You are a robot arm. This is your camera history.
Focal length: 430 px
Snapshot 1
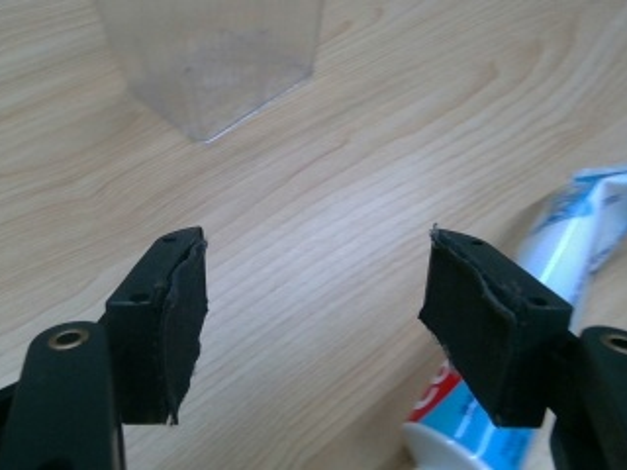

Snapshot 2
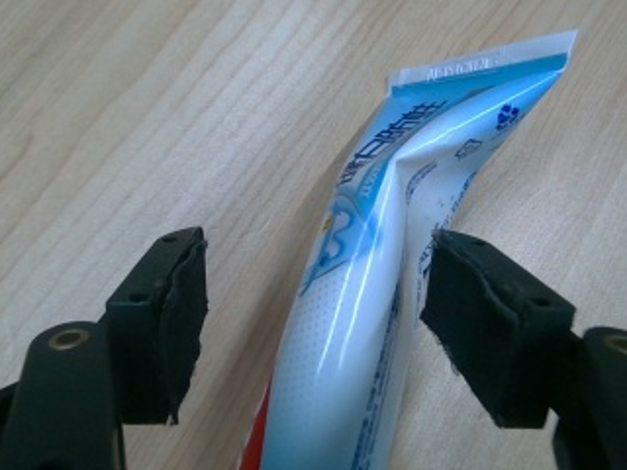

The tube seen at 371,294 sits 9.7 centimetres from the camera.
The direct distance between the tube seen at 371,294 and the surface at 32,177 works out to 12.1 centimetres.
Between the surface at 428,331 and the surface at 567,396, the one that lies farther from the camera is the surface at 428,331.
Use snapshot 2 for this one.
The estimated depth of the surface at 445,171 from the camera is 11.5 centimetres.
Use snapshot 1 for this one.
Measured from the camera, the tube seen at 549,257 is 17.5 centimetres away.
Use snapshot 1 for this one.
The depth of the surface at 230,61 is 21.7 centimetres.
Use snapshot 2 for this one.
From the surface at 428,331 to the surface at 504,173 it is 5.9 centimetres.
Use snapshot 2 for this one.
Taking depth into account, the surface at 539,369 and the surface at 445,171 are 5.7 centimetres apart.
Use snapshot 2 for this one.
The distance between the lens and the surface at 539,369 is 7.3 centimetres.
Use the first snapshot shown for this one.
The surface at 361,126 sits 26.2 centimetres from the camera.
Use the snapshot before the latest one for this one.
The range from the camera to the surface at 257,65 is 23.5 centimetres.
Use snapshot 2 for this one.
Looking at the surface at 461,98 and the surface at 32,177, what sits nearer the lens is the surface at 461,98.
